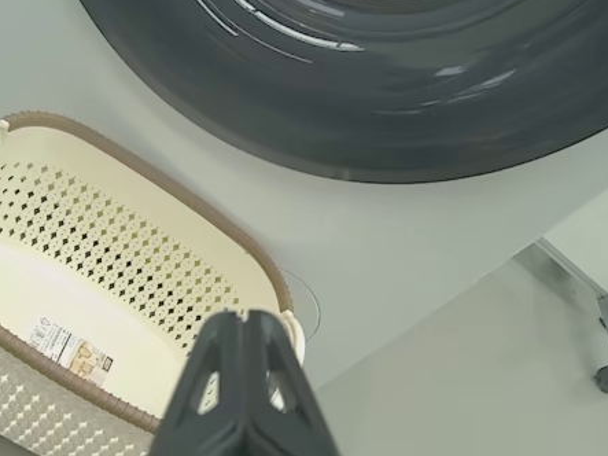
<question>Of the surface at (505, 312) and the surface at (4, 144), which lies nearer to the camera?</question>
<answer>The surface at (4, 144)</answer>
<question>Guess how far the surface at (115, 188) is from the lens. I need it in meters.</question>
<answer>0.556 meters</answer>
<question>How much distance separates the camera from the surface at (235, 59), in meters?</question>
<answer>0.457 meters</answer>
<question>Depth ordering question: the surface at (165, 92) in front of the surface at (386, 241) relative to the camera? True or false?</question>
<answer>True</answer>
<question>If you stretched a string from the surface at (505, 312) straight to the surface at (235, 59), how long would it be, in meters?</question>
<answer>0.840 meters</answer>
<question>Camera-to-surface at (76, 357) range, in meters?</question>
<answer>0.545 meters</answer>
